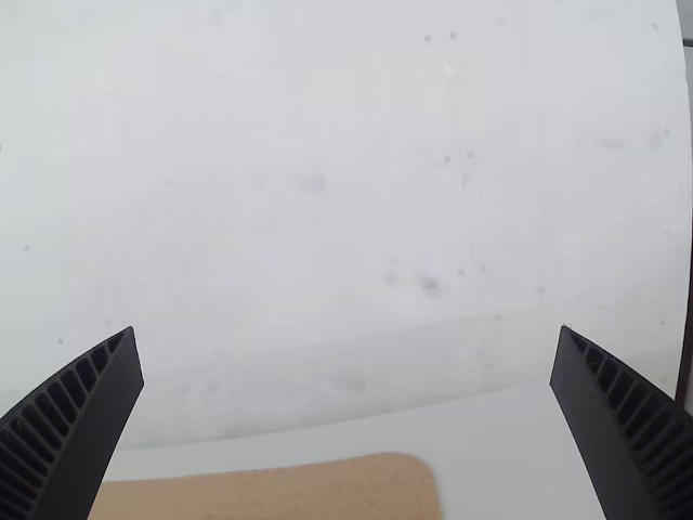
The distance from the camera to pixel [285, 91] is 65 cm.
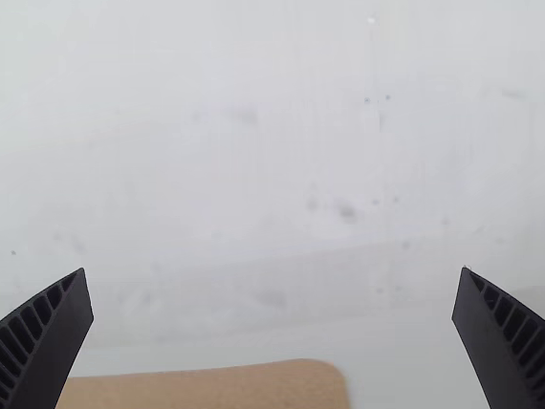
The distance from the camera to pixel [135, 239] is 75 cm.
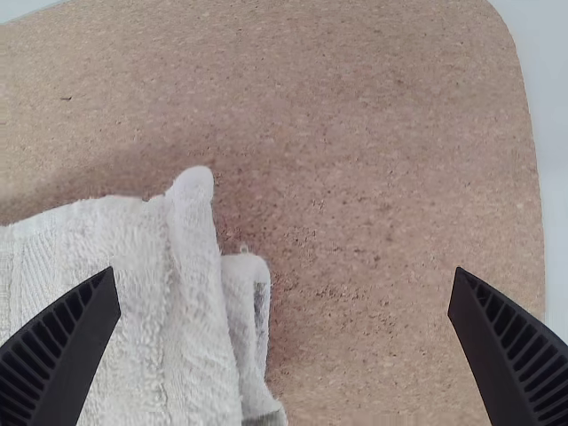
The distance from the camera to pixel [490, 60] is 16 cm.
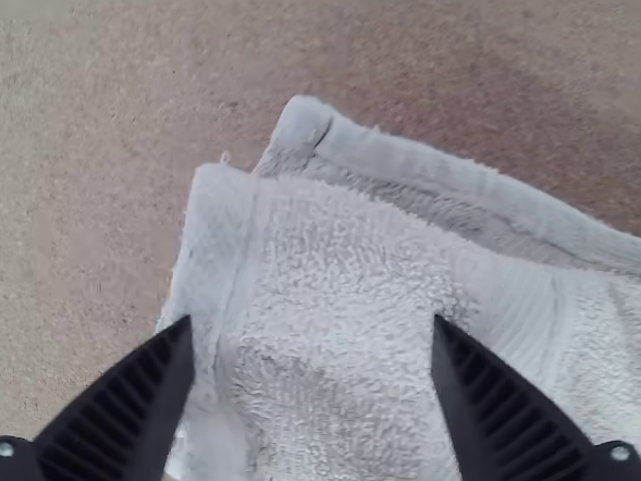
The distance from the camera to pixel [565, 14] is 17 cm.
